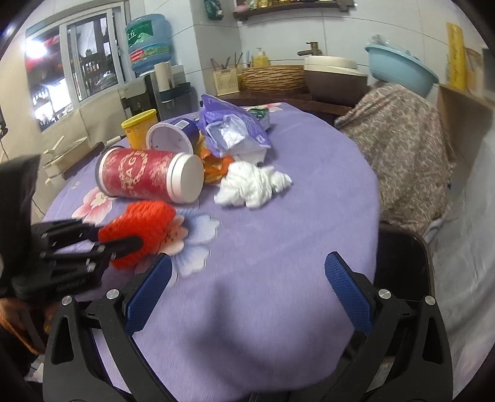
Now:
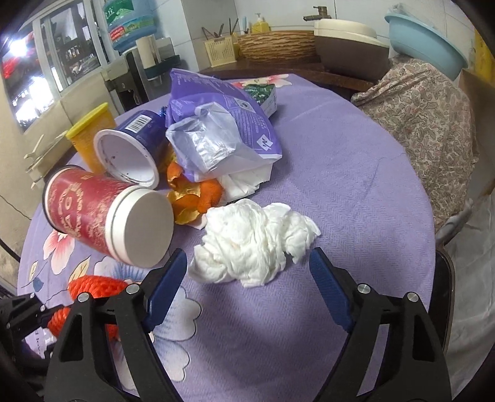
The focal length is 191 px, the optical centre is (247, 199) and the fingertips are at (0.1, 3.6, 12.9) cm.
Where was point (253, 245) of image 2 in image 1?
[253, 178]
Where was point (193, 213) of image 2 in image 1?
[216, 177]
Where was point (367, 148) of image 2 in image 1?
[328, 144]
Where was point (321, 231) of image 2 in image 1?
[293, 181]
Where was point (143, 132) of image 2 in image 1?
[184, 129]
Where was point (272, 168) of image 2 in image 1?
[265, 155]
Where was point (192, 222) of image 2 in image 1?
[215, 181]
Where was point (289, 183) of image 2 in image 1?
[275, 163]
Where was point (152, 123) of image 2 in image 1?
[190, 126]
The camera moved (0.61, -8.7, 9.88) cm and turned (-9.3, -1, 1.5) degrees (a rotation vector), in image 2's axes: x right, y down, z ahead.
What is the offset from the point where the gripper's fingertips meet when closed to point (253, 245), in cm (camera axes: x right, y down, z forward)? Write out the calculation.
In image 1: (253, 178)
Lens distortion: small
Corrected for the turn = (253, 178) rotated by (9.3, 1, -1.5) degrees = (256, 146)
Parallax in y = 146 − 245 = -99 px
Pixels from centre = 146 − 199 = -53 px
Depth = (focal length × move down − pixels from centre × move ahead) ÷ parallax = (191 × (-8.7) − (-53) × 9.88) ÷ (-99) = (-1661.7 − (-523.64)) ÷ (-99) = -1138.06 ÷ (-99) = 11.5 cm
Right of the camera = (x − centre x) × depth ÷ focal length = (253 − 247) × 11.5 ÷ 191 = 0.4 cm
Down from the camera = (y − centre y) × depth ÷ focal length = (245 − 199) × 11.5 ÷ 191 = 2.8 cm
From the fingertips = (right, down, depth) − fingertips = (0.4, 2.8, 11.5) − (0.1, 3.6, 12.9) = (0.3, -0.8, -1.4) cm
Between the fingers? maybe
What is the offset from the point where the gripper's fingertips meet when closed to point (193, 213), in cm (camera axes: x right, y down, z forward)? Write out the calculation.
In image 1: (216, 177)
Lens distortion: small
Corrected for the turn = (216, 177) rotated by (9.3, 1, -1.5) degrees = (217, 146)
Parallax in y = 146 − 213 = -67 px
Pixels from centre = 146 − 199 = -53 px
Depth = (focal length × move down − pixels from centre × move ahead) ÷ parallax = (191 × (-8.7) − (-53) × 9.88) ÷ (-67) = (-1661.7 − (-523.64)) ÷ (-67) = -1138.06 ÷ (-67) = 17.0 cm
Right of the camera ≈ -5.0 cm
Down from the camera ≈ 1.2 cm
From the fingertips = (right, down, depth) − fingertips = (-5.0, 1.2, 17.0) − (0.1, 3.6, 12.9) = (-5.1, -2.4, 4.1) cm
Between the fingers? no
